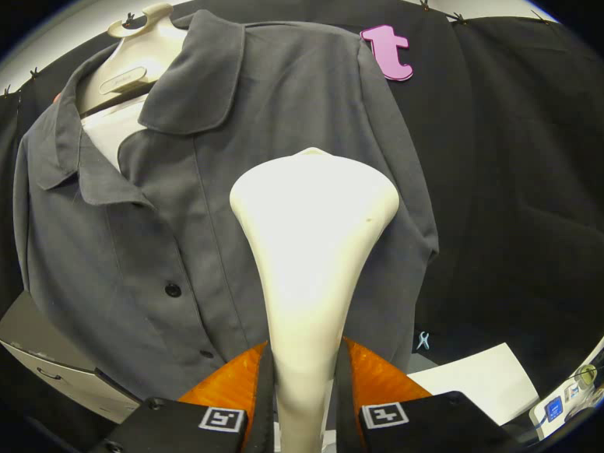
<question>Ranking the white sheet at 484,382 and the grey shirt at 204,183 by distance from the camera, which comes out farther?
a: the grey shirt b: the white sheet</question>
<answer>b: the white sheet</answer>
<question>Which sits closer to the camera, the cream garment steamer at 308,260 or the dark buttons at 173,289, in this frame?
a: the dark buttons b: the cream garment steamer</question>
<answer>b: the cream garment steamer</answer>
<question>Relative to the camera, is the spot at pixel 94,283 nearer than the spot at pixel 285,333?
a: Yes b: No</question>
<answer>b: No</answer>
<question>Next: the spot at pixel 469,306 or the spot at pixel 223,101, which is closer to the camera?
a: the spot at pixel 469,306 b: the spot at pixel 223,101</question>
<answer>b: the spot at pixel 223,101</answer>
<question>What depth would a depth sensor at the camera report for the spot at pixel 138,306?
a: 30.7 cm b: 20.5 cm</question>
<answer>b: 20.5 cm</answer>
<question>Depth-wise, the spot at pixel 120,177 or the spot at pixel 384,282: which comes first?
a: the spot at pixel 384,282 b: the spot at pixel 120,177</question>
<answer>b: the spot at pixel 120,177</answer>
